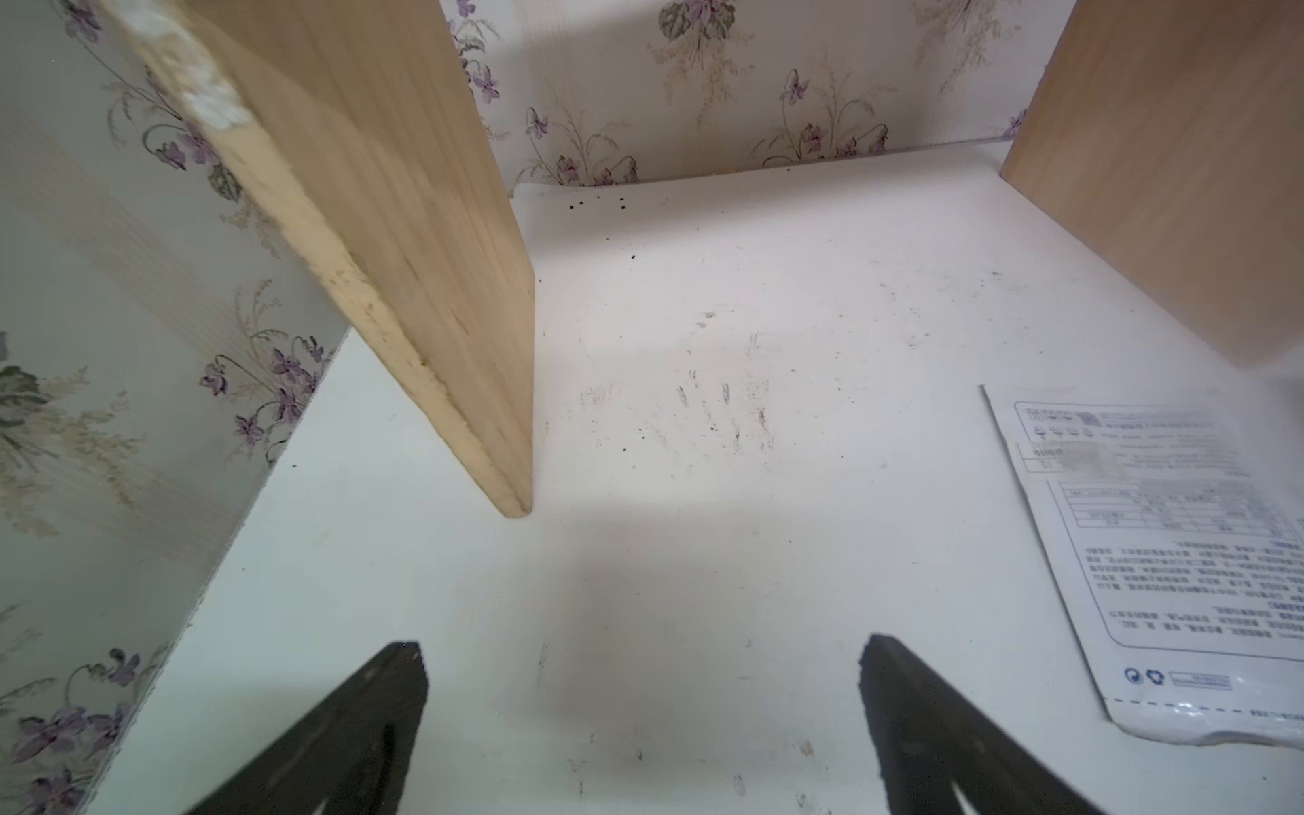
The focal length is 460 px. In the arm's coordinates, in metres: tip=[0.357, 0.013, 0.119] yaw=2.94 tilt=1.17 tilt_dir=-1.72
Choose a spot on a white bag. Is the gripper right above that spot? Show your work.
White bag: at (1163, 566)
Spot straight below the gripper: (678, 729)
Error right in the image ≈ 0.199 m
Error up in the image ≈ 0.048 m
Image right, in the arm's axes = (cos(yaw), sin(yaw)) = (cos(2.94), sin(2.94)) = (-0.980, 0.200)
Image up, in the arm's axes = (-sin(yaw), cos(yaw)) = (-0.200, -0.980)
Move = error right * image right + error up * image up = 0.199 * (-0.980, 0.200) + 0.048 * (-0.200, -0.980) = (-0.205, -0.007) m
New position = tip + move = (0.357, 0.013) + (-0.205, -0.007) = (0.152, 0.006) m
Distance to move = sqrt((-0.205)^2 + (-0.007)^2) = 0.205 m
Lined up (within 0.02 m)? 0.205 >= 0.02, so no
